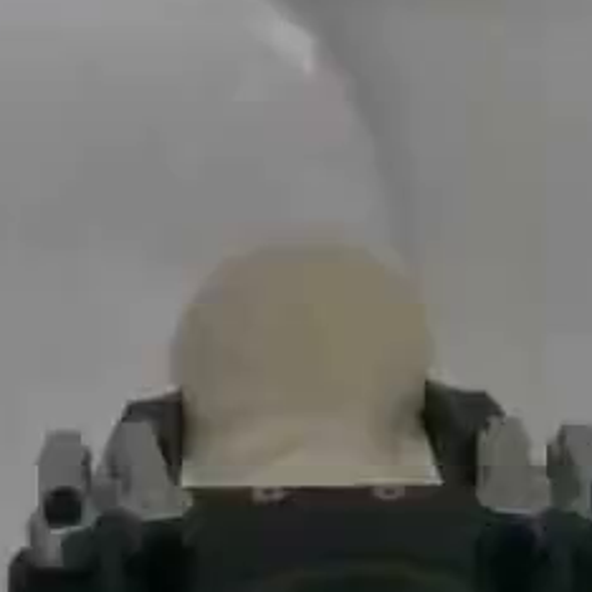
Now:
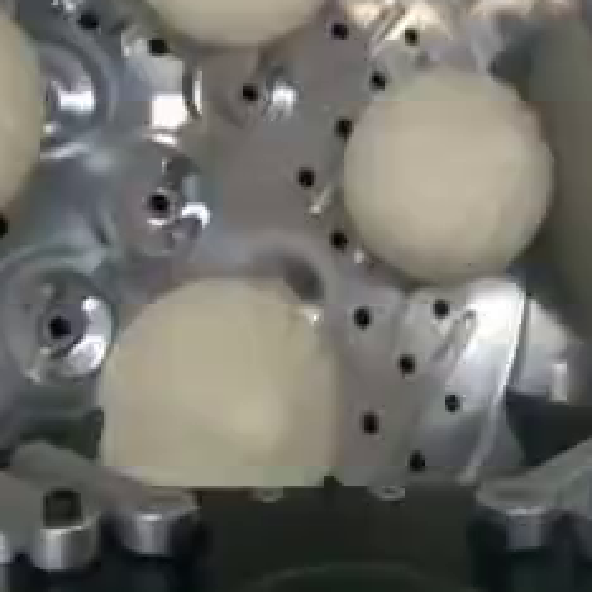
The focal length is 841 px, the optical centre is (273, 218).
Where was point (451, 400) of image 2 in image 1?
out of view
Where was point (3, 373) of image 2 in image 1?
out of view
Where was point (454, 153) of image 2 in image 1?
out of view
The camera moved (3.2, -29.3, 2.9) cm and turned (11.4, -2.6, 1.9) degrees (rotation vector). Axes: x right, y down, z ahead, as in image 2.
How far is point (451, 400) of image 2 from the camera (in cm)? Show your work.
In image 1: out of view, so can't triangulate
Depth by eye ≈ 29.5 cm
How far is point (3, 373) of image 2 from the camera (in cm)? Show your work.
In image 1: out of view, so can't triangulate
Depth by eye ≈ 24.4 cm
